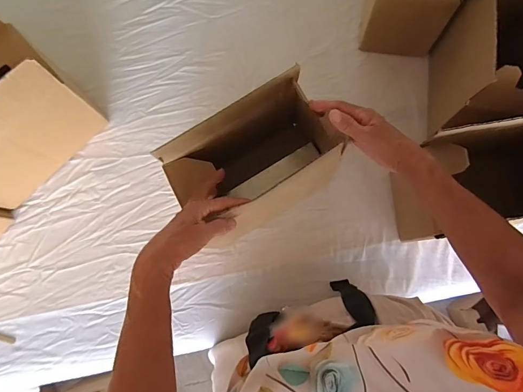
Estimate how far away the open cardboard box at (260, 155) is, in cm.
55.7
